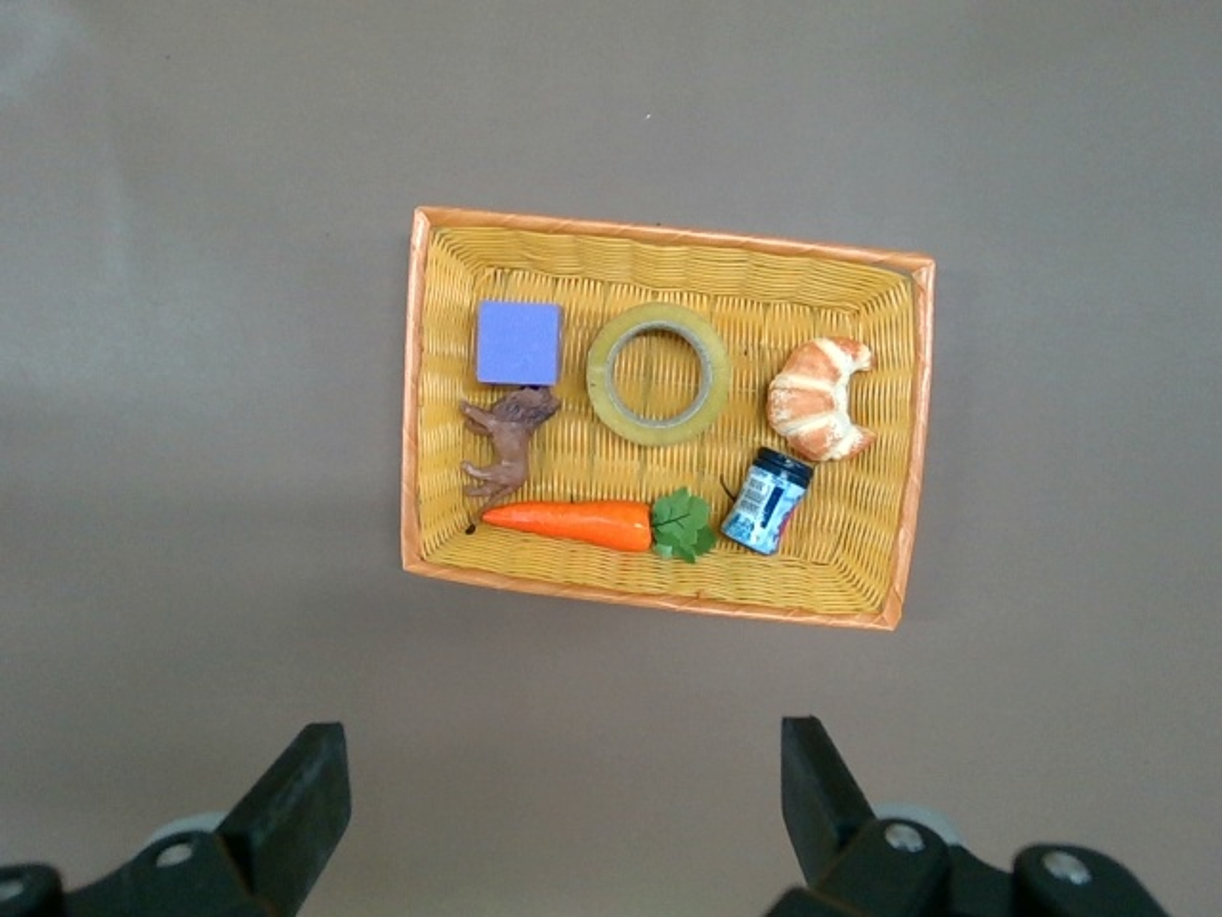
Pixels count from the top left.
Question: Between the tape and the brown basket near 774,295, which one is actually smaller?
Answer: the tape

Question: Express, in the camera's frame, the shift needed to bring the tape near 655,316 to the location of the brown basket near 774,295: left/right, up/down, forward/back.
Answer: right by 9.5 cm; up by 1.9 cm; forward by 0.7 cm

